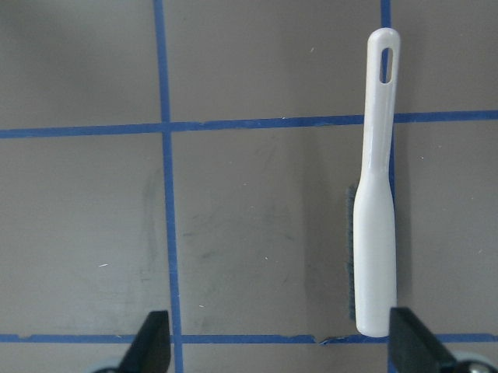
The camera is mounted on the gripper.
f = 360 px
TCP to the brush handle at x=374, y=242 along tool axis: 6.7 in
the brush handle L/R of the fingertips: Right
